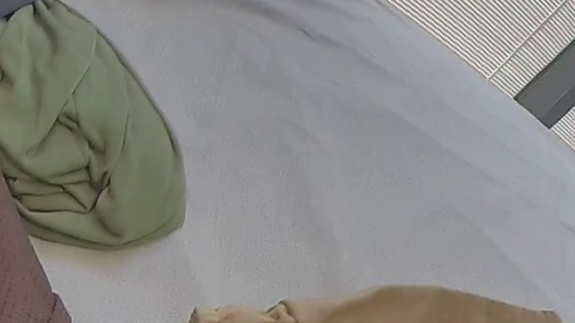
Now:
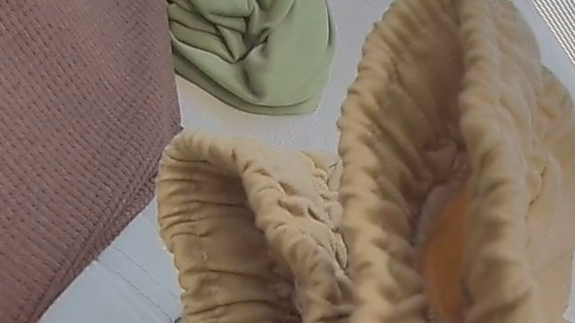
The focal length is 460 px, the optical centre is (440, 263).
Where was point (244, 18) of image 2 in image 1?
[84, 168]
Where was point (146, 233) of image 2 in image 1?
out of view
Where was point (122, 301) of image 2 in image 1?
out of view
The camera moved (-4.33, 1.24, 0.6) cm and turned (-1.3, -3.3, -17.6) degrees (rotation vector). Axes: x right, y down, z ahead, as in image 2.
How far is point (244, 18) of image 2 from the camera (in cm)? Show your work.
Same point in image 1: (84, 168)
Lens distortion: too large to triangulate
Depth ≈ 16.6 cm
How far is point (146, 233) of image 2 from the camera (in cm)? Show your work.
Same point in image 1: out of view, so can't triangulate
Depth ≈ 12.2 cm
